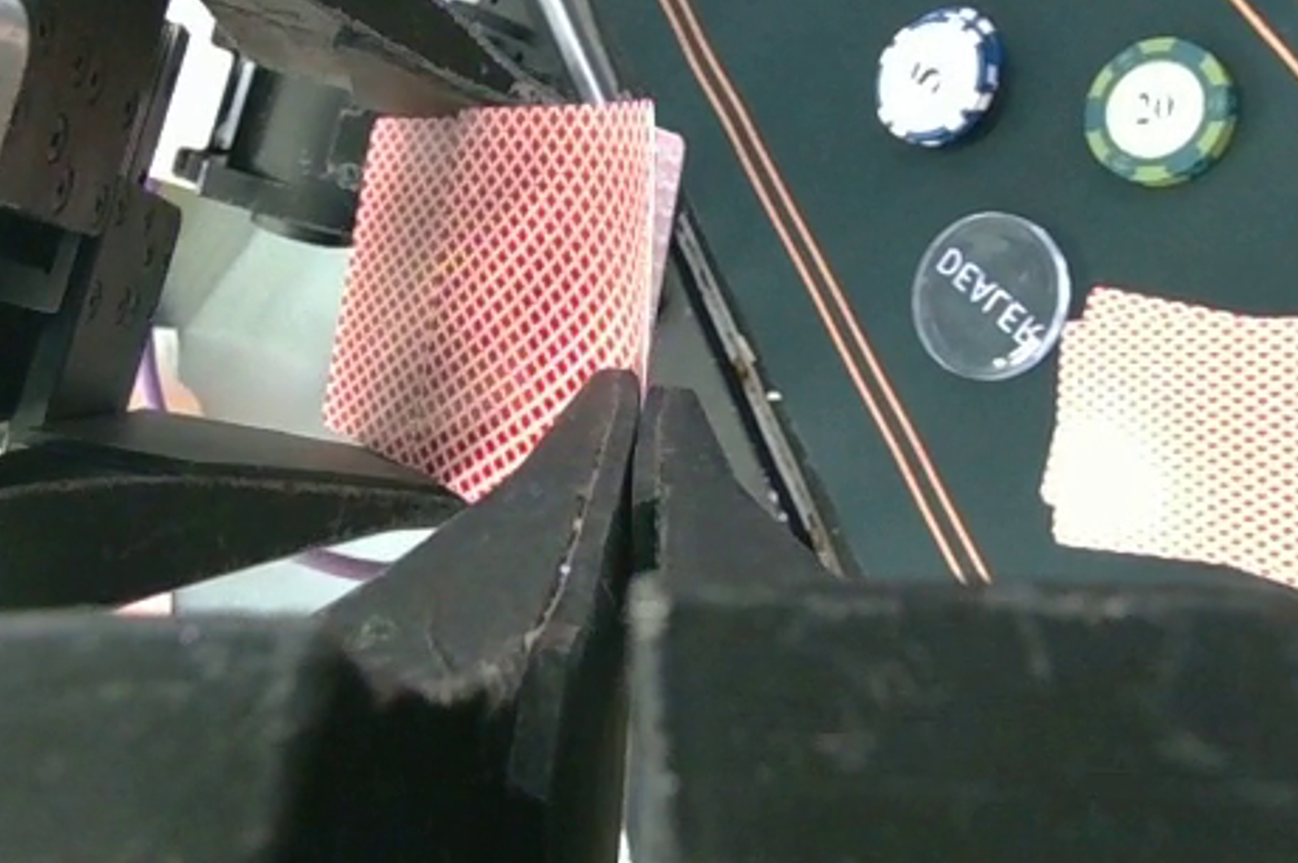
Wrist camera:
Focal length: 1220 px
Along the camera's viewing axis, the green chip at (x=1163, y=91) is 33 centimeters out.
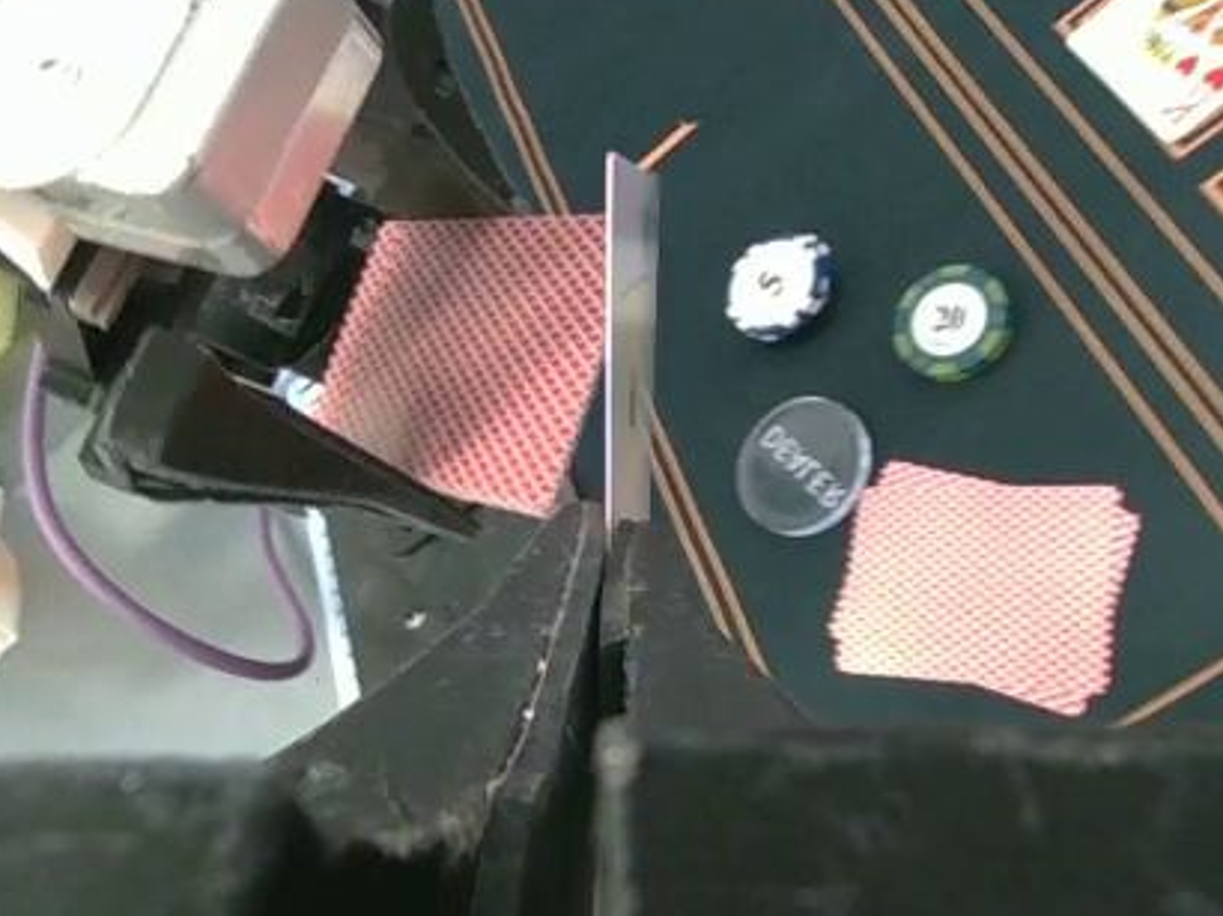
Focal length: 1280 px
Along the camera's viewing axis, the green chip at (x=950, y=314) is 43 centimeters out.
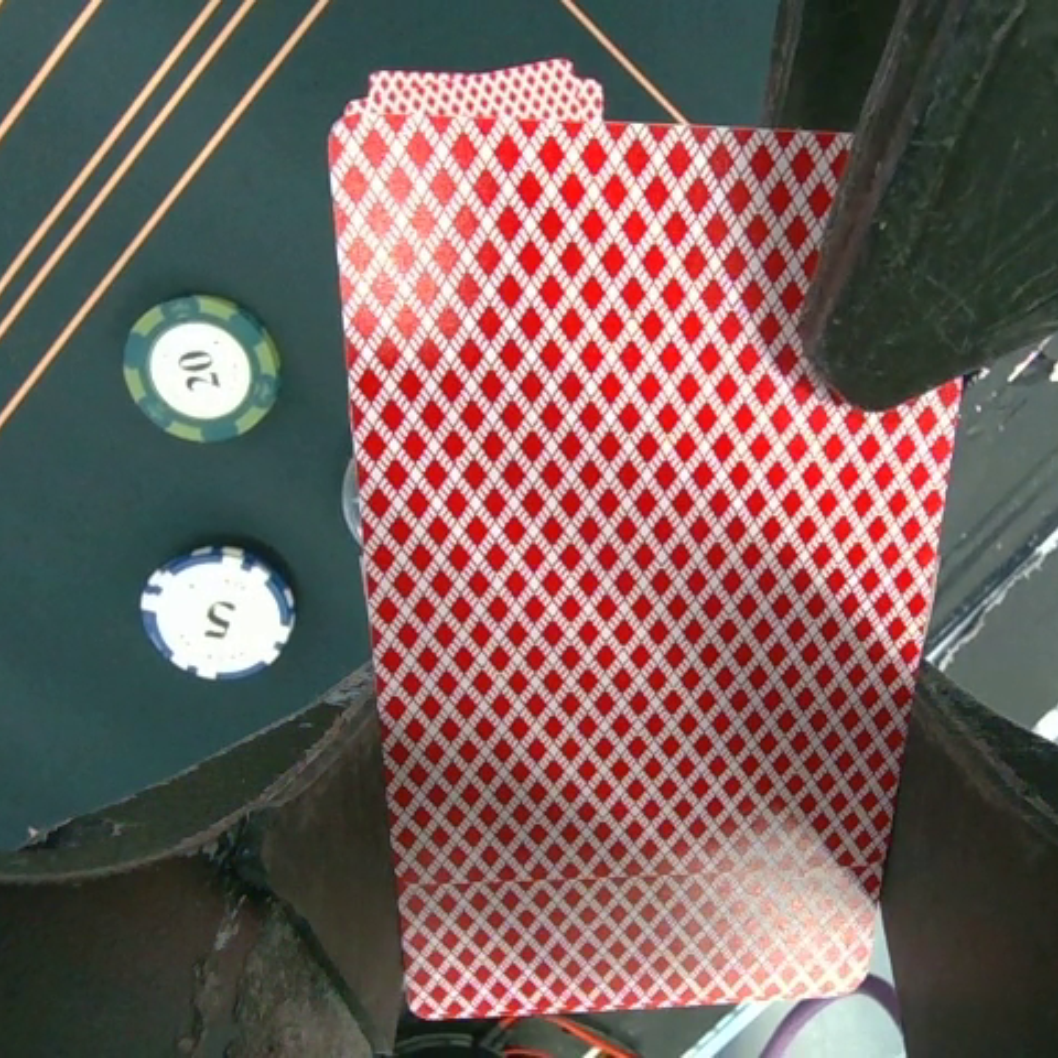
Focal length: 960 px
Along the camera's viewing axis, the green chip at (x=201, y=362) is 26 centimeters out.
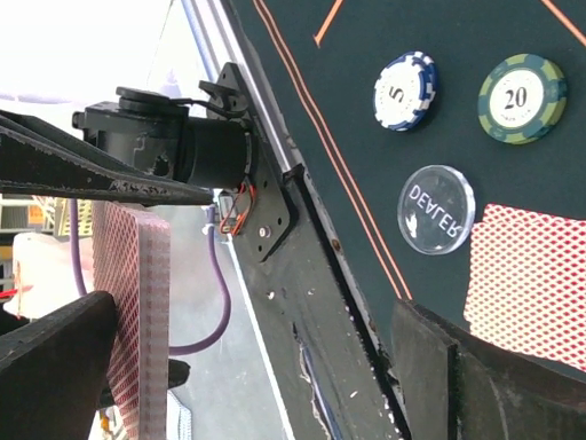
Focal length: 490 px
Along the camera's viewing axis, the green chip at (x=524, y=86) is 22 centimeters out.
